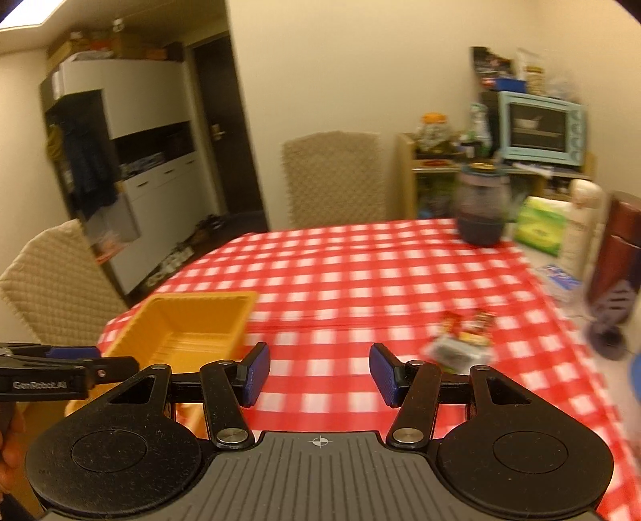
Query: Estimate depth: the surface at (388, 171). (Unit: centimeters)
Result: 140.2
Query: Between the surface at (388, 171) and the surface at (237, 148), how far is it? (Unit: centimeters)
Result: 223.5
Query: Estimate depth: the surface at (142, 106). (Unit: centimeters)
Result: 197.3
